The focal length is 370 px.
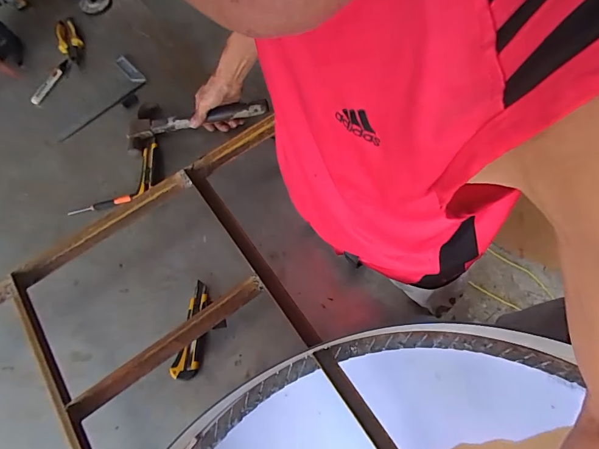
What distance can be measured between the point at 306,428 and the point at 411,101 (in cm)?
53.3

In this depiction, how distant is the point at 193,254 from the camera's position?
66.8 cm

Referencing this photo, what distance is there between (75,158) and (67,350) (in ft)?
1.318

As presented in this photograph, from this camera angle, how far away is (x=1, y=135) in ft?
3.549

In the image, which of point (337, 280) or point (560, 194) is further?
point (337, 280)

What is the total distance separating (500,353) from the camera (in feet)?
1.712

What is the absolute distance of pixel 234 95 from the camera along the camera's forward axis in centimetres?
71.3

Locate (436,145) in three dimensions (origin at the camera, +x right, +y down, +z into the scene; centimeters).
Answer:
(7.0, -4.0, 18.9)

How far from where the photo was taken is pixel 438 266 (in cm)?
44.9

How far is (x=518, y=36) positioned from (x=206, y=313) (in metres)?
0.516

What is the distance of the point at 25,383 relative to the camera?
26.18 inches

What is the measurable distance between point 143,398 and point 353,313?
1.257 ft

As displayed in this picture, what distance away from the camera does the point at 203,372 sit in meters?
0.596

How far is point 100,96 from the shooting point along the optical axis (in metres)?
0.841

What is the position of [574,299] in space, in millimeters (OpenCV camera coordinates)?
(152, 42, 204)

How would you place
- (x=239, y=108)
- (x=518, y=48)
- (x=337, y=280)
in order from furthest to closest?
(x=239, y=108) → (x=337, y=280) → (x=518, y=48)

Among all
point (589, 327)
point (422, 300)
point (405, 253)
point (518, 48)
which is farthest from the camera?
point (422, 300)

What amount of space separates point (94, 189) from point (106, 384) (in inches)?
16.56

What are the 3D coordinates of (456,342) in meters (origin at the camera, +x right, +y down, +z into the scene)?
(0.227, 0.171, 0.532)

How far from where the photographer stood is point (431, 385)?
582mm

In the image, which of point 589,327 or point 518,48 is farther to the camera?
point 589,327

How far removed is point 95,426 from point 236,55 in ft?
2.111

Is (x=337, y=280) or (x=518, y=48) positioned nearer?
(x=518, y=48)
